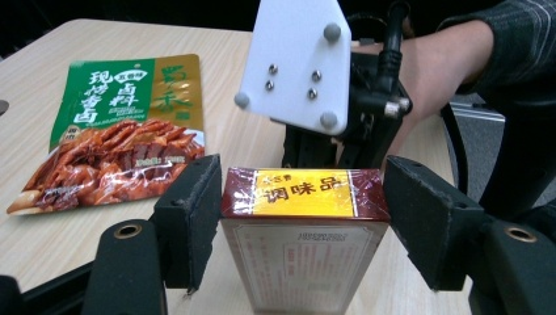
How far does the box near 302,236 lie from the point of view of this shot? A rough figure will do. Answer: 9 centimetres
Can you tell how far the point at 358,179 is from the camera? A rough figure will do. Answer: 10 centimetres
the camera and the point at 182,135 more than 20 centimetres apart? Answer yes or no. Answer: yes
Need to know the nearer one: the point at 298,26 or the point at 487,118. Answer: the point at 298,26
Distance between the point at 182,135 and the box near 302,236 please
A rough figure will do. Answer: 22 centimetres
Figure out whether the point at 463,269 or the point at 108,210 is nearer the camera. Answer: the point at 463,269
Estimate the camera's range to the point at 243,57. A rough figure will do. Answer: 39 centimetres
